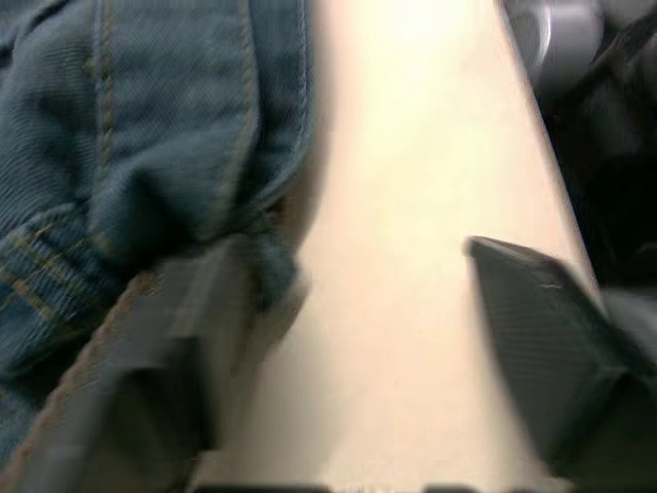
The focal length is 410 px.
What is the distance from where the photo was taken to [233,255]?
0.269 feet

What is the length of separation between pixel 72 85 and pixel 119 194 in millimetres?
38

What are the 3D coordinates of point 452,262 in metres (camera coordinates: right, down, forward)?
(0.033, 0.004, 0.106)

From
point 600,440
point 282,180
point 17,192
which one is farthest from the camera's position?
point 282,180

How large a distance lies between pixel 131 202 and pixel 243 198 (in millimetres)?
26

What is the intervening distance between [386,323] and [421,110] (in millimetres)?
70

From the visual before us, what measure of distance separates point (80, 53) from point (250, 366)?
0.086 meters

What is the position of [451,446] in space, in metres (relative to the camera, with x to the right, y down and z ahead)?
(0.027, 0.043, 0.087)

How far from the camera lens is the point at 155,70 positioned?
0.329 ft

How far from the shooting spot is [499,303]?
8.7 cm

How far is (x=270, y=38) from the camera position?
11.7 cm

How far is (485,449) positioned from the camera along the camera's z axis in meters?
0.085

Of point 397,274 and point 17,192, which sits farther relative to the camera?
point 397,274

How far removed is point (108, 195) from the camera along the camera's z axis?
7.8 centimetres

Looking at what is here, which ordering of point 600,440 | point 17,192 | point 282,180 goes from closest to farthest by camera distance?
point 600,440, point 17,192, point 282,180

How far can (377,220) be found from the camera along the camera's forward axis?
113mm

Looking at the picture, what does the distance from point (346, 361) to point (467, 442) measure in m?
0.032

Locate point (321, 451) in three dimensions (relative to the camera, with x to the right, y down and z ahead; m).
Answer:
(-0.001, 0.046, 0.090)

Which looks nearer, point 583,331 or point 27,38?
point 583,331

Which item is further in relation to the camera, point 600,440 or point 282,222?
point 282,222

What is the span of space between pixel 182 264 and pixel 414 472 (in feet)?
0.212

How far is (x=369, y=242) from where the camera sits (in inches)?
4.35

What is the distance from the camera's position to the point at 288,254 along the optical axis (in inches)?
3.99
